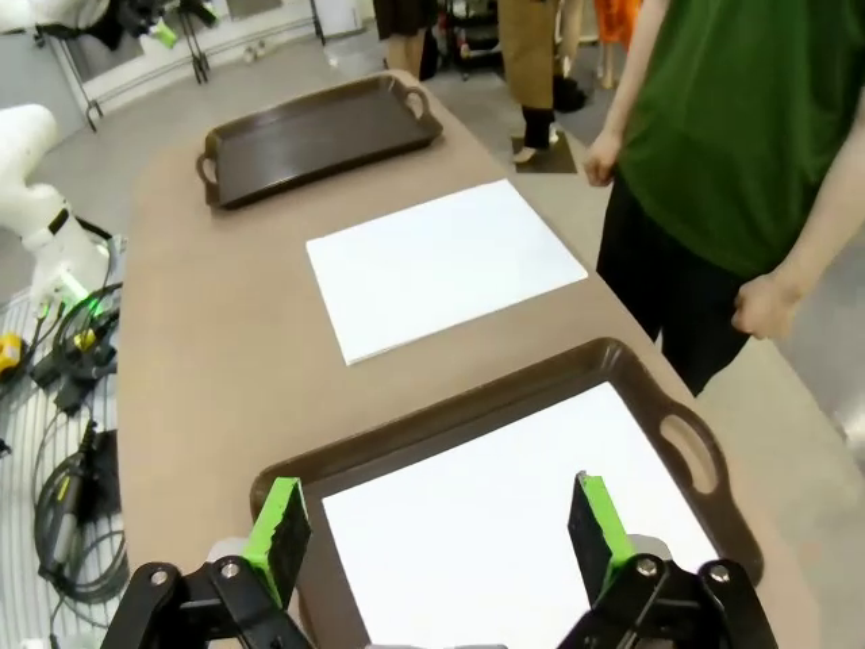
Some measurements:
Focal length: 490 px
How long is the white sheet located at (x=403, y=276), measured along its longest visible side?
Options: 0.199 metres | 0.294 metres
0.294 metres
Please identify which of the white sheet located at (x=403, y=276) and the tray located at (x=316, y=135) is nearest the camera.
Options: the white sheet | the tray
the white sheet
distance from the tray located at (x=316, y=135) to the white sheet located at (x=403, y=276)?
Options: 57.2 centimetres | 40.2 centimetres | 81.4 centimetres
40.2 centimetres
